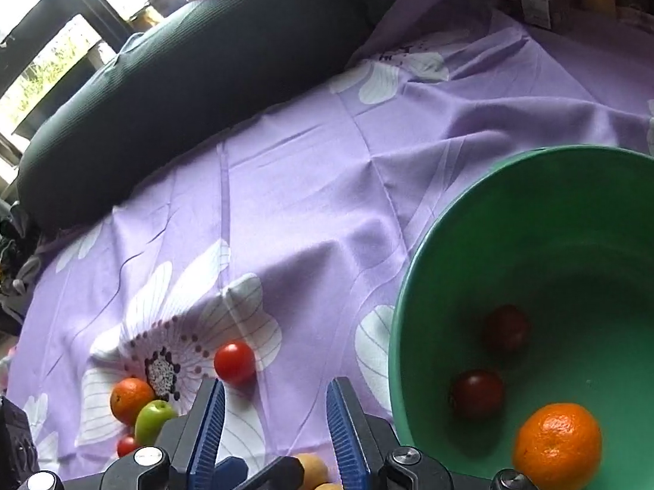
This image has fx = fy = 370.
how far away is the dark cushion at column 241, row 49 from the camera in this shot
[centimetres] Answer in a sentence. That's 46.0 centimetres.
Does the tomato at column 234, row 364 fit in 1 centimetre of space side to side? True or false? false
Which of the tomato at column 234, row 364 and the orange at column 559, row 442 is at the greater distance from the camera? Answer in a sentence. The farther one is the tomato.
